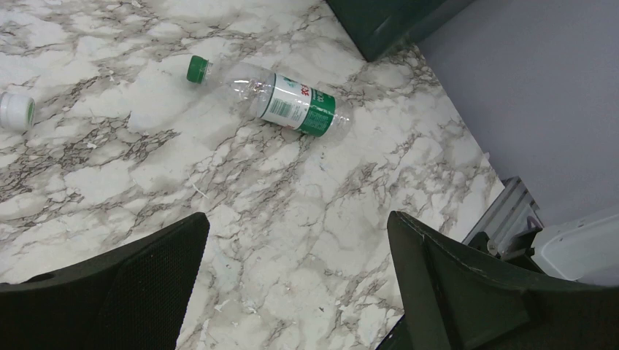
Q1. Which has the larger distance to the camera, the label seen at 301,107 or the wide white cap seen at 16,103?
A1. the label

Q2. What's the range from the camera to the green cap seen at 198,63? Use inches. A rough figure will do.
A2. 15 in

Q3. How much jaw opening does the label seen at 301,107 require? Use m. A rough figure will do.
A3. 0.06 m

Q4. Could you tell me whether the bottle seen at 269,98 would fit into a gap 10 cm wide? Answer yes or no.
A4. yes

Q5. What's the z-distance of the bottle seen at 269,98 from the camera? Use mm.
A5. 401 mm

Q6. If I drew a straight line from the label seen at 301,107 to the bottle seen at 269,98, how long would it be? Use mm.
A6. 44 mm

